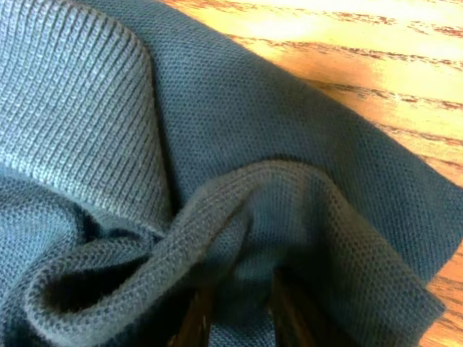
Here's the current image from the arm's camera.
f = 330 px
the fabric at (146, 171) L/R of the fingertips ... Left
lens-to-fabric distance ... 3 inches
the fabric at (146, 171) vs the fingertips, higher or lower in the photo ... Higher
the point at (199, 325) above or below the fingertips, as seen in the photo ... Below
